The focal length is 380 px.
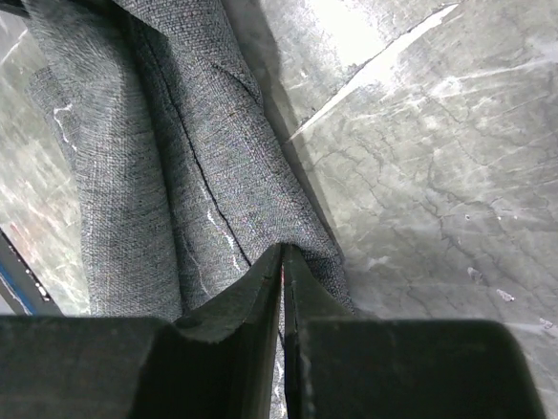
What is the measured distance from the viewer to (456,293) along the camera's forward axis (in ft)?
0.395

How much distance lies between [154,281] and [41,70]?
13.1cm

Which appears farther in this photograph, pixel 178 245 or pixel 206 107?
pixel 178 245

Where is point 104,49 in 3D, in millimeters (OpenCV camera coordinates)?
(-57, -52, 124)

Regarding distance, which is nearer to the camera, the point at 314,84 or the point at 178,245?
the point at 314,84

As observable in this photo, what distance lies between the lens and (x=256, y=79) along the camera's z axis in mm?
130

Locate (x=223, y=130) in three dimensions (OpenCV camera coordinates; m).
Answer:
(-0.020, -0.028, 0.136)

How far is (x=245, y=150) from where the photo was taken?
135 millimetres

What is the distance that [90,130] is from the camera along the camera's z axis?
13.3 cm

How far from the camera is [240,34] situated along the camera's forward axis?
126mm

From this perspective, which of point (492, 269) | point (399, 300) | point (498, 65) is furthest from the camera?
point (399, 300)

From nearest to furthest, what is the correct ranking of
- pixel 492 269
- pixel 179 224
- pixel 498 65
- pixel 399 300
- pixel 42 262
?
pixel 498 65
pixel 492 269
pixel 399 300
pixel 179 224
pixel 42 262

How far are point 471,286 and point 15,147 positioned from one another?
11.49 inches

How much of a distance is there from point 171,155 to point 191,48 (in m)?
0.049

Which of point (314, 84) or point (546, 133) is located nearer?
point (546, 133)

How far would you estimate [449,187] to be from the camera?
0.107 meters

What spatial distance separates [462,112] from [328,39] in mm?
44

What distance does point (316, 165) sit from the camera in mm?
130

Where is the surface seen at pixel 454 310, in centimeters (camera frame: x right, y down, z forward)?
(5.9, 3.4, 12.3)

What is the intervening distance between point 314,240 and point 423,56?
7.0 cm

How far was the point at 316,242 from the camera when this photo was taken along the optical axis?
0.449ft

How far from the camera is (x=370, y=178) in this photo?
4.76 inches

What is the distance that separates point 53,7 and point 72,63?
0.017 metres
